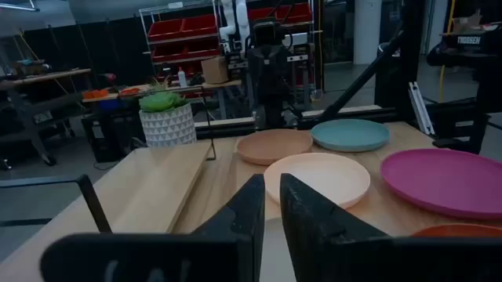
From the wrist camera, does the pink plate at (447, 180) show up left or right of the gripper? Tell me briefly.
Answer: Right!
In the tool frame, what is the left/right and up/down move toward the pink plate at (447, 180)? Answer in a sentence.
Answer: Move 316 mm right and 147 mm down.
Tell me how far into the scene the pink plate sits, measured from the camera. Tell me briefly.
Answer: Maybe 422 mm.
